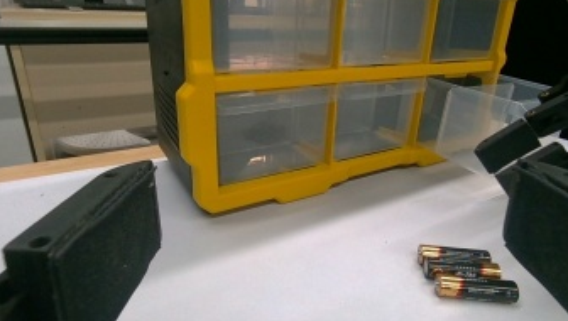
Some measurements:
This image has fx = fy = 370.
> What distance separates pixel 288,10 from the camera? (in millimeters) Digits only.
287
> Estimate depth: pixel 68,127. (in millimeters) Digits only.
1216
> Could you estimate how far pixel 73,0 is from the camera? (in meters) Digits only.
1.614
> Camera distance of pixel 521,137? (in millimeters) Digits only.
255
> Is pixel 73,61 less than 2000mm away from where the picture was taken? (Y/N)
Y
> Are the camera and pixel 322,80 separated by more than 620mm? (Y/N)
N
